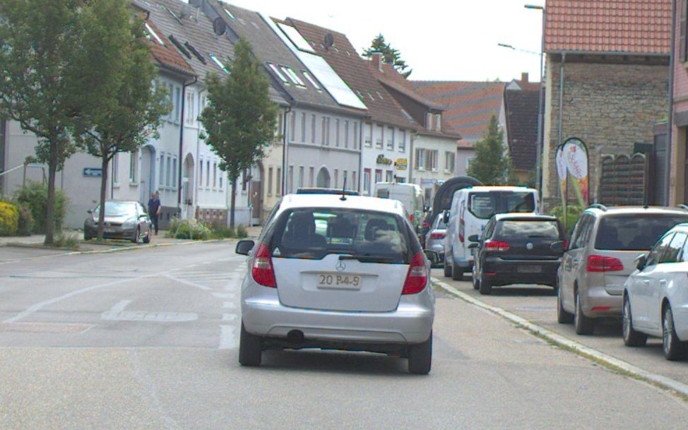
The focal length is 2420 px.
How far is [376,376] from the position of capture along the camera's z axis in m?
21.4

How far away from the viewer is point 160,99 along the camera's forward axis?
77296 millimetres

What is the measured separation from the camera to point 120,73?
69.4 m

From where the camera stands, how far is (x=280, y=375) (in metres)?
21.0

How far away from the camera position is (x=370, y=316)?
21.0 meters

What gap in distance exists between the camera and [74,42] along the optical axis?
69.8 meters
